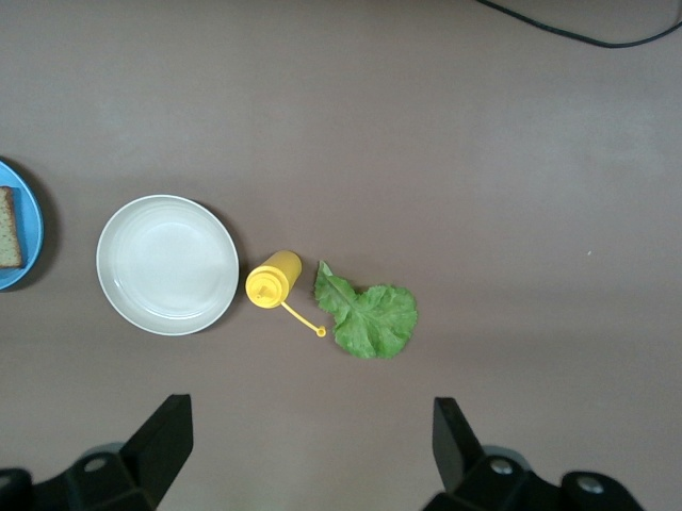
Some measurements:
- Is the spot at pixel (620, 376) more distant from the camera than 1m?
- nope
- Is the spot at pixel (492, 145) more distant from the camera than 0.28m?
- yep
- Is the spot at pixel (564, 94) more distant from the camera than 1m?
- nope
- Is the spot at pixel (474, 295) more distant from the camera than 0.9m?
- nope
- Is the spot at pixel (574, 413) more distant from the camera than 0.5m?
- yep
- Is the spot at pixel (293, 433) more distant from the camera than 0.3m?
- yep
